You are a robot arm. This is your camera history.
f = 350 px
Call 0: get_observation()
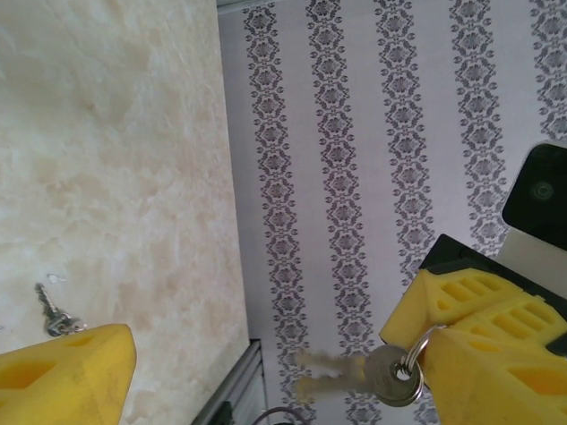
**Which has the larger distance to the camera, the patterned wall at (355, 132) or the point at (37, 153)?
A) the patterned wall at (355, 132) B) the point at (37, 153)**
A) the patterned wall at (355, 132)

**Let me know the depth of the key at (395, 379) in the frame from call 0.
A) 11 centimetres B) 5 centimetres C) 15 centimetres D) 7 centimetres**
A) 11 centimetres

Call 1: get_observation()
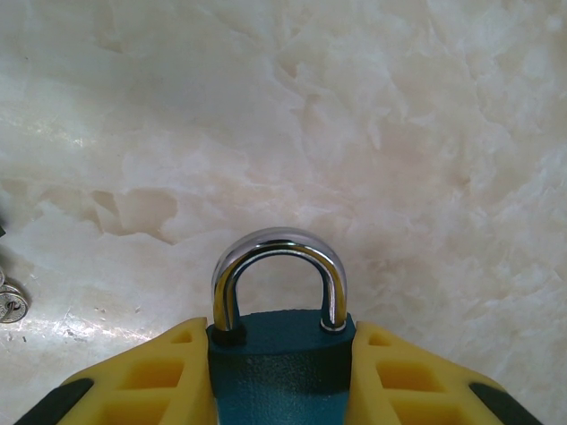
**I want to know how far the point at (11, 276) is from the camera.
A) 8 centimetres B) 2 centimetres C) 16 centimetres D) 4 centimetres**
C) 16 centimetres

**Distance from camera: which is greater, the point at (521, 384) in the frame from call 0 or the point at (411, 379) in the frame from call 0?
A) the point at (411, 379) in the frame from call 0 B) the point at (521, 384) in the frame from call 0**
A) the point at (411, 379) in the frame from call 0

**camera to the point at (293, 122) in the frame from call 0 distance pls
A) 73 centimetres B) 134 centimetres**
A) 73 centimetres

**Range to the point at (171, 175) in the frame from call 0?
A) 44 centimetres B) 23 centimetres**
A) 44 centimetres

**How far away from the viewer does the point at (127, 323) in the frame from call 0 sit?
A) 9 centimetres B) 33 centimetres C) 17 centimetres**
B) 33 centimetres

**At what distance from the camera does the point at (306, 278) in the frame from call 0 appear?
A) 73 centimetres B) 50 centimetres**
A) 73 centimetres

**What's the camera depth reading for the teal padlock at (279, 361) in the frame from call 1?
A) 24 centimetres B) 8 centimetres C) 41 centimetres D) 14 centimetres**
B) 8 centimetres

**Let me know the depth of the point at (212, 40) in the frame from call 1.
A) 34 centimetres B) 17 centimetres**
B) 17 centimetres

